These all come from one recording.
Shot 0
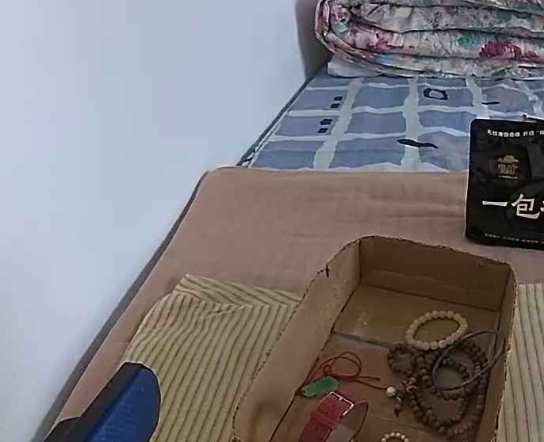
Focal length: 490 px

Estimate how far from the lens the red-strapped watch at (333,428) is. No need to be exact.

31 centimeters.

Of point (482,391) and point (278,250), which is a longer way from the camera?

Point (278,250).

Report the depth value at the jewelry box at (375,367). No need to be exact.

41 centimeters.

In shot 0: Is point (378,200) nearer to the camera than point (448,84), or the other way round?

Point (378,200).

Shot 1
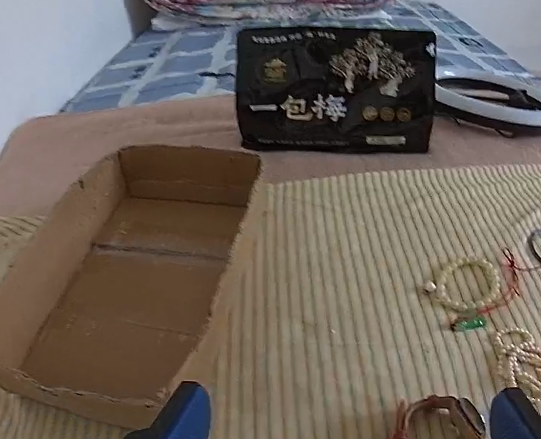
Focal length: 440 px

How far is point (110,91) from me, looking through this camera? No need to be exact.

82 centimeters.

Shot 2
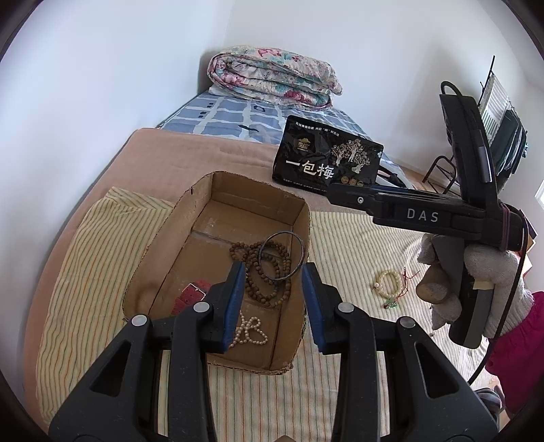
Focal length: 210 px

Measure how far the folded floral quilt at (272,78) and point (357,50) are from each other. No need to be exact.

88 centimeters.

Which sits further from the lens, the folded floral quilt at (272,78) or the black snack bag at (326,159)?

The folded floral quilt.

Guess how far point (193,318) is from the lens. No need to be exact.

7 centimeters.

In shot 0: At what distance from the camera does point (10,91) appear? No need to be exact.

39 centimeters.

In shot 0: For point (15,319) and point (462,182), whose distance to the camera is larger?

Point (462,182).

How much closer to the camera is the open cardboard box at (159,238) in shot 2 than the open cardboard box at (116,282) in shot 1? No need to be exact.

15 centimeters.

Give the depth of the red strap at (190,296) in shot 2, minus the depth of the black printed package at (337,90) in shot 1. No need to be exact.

-32 centimeters.

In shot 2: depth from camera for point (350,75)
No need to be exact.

130 centimeters.

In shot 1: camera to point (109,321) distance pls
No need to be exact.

33 centimeters.

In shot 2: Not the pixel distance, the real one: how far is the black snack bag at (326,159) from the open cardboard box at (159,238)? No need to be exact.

36 centimeters.

